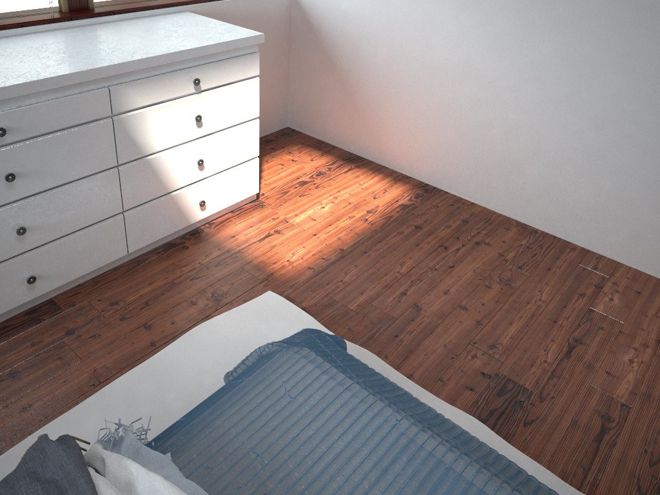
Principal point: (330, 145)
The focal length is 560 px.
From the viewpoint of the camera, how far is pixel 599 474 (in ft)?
5.39

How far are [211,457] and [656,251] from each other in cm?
211

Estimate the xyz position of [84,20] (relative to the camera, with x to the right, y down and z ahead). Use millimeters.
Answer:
(-1099, -560, 2515)

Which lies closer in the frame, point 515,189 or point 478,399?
point 478,399

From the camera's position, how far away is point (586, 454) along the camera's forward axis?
1699 mm

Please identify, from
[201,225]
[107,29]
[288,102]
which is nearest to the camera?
[107,29]

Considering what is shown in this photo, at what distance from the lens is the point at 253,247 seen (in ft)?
8.39

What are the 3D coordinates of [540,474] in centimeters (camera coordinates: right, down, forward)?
(61, 95, 162)

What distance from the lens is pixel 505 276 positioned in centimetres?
247

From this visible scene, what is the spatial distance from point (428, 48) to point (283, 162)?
3.53 ft

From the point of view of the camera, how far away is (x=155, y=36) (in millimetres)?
2419

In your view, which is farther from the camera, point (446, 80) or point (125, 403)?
point (446, 80)

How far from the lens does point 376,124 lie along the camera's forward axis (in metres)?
3.33

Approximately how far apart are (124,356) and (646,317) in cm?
202

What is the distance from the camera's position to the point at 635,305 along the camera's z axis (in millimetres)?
2344

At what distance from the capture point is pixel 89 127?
6.71 feet

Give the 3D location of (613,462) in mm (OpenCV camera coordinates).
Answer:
(848, 947, 1680)

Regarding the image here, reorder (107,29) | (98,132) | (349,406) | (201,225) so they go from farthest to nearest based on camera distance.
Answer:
1. (201,225)
2. (107,29)
3. (98,132)
4. (349,406)

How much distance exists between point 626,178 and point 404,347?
4.17ft

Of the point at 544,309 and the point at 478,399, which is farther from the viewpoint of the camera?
the point at 544,309

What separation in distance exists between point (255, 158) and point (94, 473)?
1.77m

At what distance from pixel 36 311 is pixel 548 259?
2175 mm

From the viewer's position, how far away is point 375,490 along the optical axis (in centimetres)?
125
